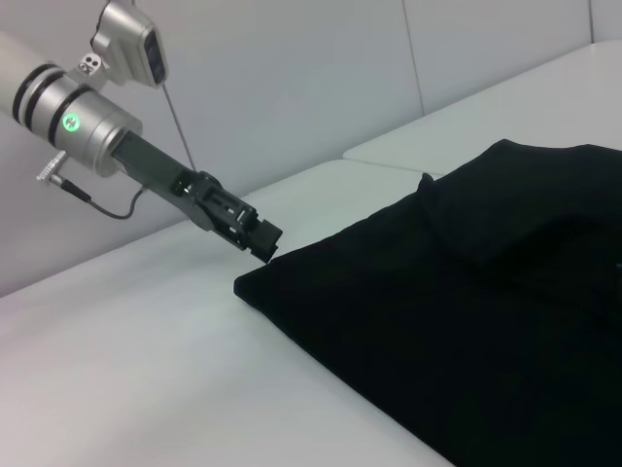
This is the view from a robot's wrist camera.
I'd like to know which is nearer the camera: the point at (568, 125) or the point at (436, 385). Tell me briefly.
Answer: The point at (436, 385), it seems.
I'd like to know which is nearer the camera: the point at (211, 303) or the point at (437, 143). Tell me briefly.
Answer: The point at (211, 303), it seems.
I'd like to know which is nearer the camera: the point at (209, 102) or the point at (450, 179). Tell me briefly.
Answer: The point at (450, 179), it seems.
How far from the camera would you say the point at (573, 40) is? Give it in inches. Answer in a sentence.
Answer: It's roughly 42.6 in from the lens.
How much is the distance from the point at (450, 179) to the point at (209, 102)? Give it in inches. Tell me briefly.
Answer: Around 13.3 in, point to point.
